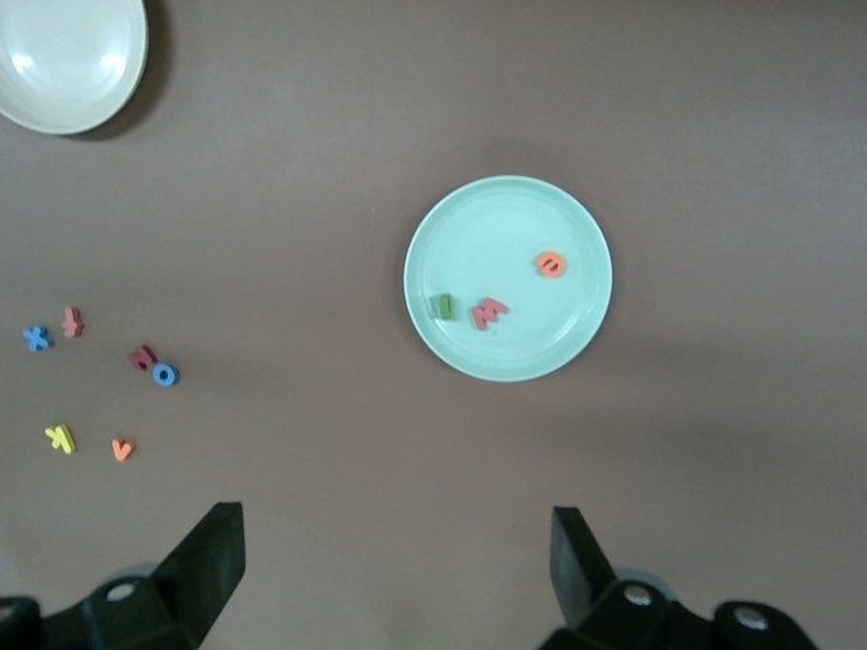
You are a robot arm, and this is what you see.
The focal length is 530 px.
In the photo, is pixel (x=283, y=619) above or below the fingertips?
below
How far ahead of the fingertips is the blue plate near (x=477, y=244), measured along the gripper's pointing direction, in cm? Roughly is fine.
37 cm
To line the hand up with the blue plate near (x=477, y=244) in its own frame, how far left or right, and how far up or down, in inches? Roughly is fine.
right 2 in, then up 4 in
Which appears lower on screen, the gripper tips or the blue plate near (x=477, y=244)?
the gripper tips
